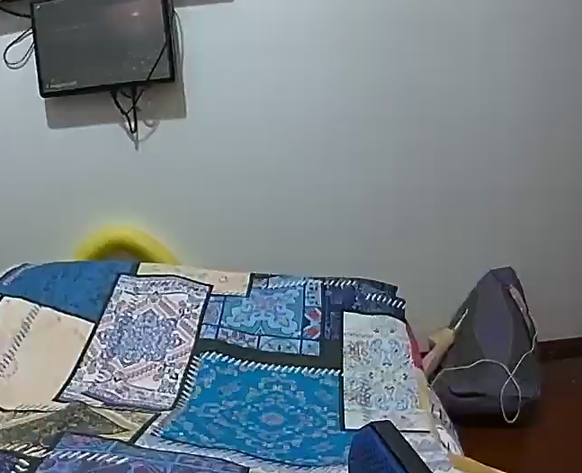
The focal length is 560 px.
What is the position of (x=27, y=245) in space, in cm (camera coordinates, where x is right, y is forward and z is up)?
(-82.6, 161.4, -2.2)

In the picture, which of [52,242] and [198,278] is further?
[52,242]

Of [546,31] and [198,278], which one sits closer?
[198,278]

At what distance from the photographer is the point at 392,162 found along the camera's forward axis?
1660 mm

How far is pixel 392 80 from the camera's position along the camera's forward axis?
1600 mm

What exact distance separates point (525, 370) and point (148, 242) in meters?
1.196

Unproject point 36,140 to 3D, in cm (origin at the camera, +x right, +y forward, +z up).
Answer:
(-75.5, 153.9, 30.2)

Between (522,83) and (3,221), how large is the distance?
1.726 metres

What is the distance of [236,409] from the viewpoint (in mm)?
729

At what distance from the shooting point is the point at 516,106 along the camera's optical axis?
5.427 feet

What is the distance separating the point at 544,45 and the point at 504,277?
29.40 inches

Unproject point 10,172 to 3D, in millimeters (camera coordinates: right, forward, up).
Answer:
(-854, 1552, 211)

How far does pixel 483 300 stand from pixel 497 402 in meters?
0.330

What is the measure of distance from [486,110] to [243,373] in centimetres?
124.7

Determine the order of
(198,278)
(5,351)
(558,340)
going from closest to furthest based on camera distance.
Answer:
(5,351)
(198,278)
(558,340)

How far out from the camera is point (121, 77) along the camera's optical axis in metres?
1.448

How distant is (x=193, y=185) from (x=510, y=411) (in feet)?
3.709

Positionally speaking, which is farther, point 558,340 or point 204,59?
point 558,340

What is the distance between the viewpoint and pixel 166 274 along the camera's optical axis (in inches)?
38.85

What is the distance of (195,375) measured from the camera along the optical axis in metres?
0.786

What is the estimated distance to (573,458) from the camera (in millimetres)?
1353

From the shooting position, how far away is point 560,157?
67.28 inches

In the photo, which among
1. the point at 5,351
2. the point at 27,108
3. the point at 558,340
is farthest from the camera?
the point at 558,340
